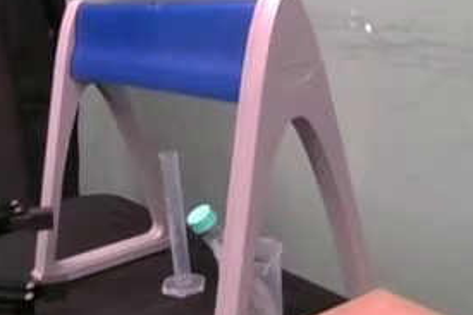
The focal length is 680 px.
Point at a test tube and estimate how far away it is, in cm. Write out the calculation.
Location: (183, 284)
Edge pixels: (180, 174), (183, 296)
Apparent size = √((183 − 180)² + (296 − 174)²) = 122 px
True size ≈ 11.6 cm
Depth = focal length × true size / apparent size = 680 × 11.6 / 122 = 64.7 cm
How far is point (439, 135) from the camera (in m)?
0.79
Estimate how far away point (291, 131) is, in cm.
99.3
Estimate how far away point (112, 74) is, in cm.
58.7
